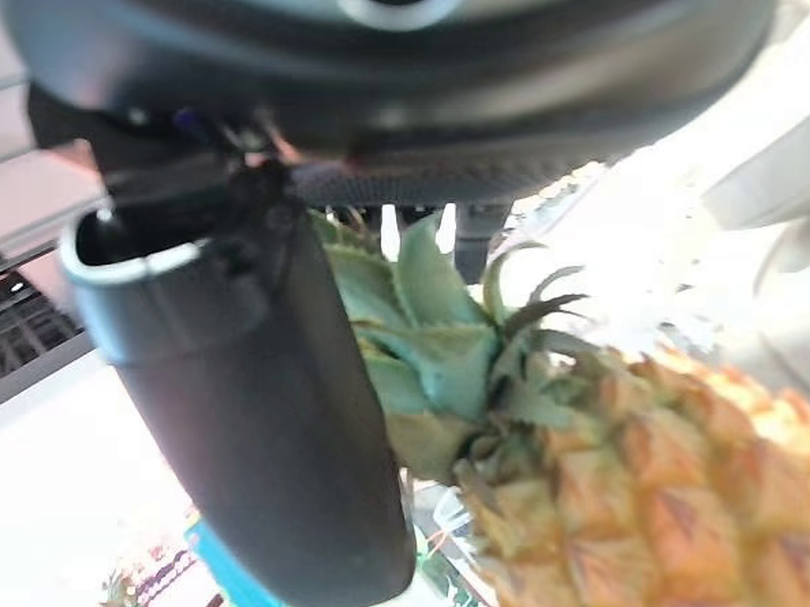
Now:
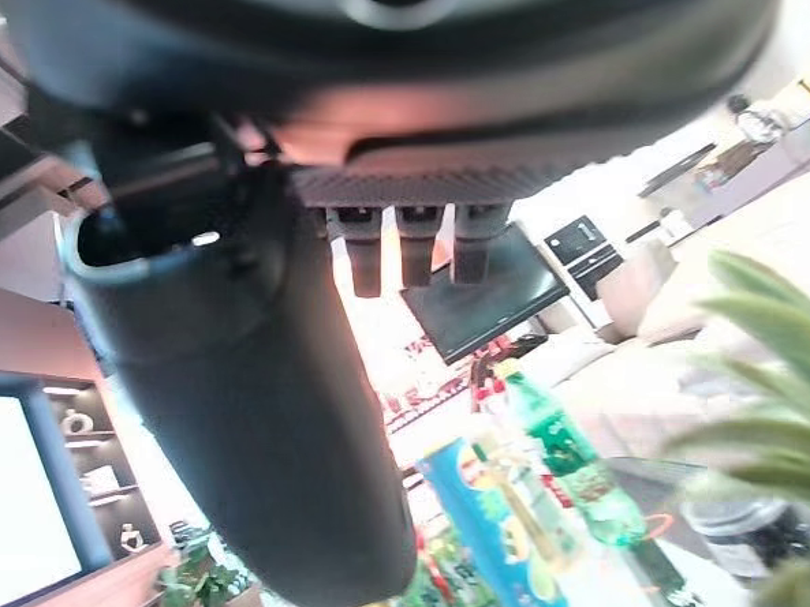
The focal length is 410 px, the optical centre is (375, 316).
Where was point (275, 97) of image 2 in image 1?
on the gripper
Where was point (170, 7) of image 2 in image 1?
on the gripper
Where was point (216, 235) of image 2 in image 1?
moved
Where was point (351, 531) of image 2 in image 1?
on the gripper
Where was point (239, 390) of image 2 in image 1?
on the gripper
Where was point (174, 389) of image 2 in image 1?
on the gripper
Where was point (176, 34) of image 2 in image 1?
on the gripper
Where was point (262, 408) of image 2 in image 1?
on the gripper
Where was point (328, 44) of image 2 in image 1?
on the gripper
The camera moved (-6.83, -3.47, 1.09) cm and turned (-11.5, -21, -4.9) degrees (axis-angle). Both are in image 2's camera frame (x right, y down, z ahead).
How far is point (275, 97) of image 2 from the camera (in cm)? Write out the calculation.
Match in image 1: it moves with the camera, so can't triangulate
Depth by eye ~ 5.1 cm
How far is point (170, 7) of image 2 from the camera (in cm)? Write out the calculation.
Match in image 1: it moves with the camera, so can't triangulate
Depth by eye ~ 4.2 cm
